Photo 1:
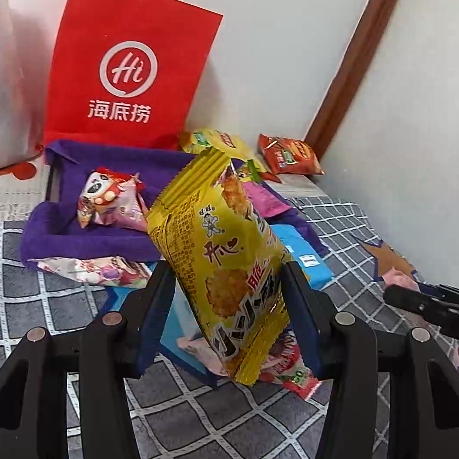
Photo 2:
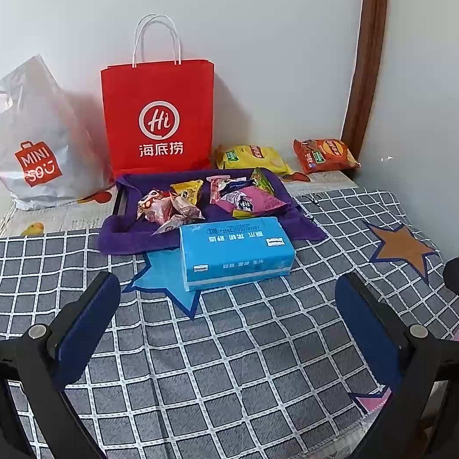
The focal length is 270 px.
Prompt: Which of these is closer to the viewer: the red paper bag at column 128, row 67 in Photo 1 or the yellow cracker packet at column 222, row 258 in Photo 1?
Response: the yellow cracker packet

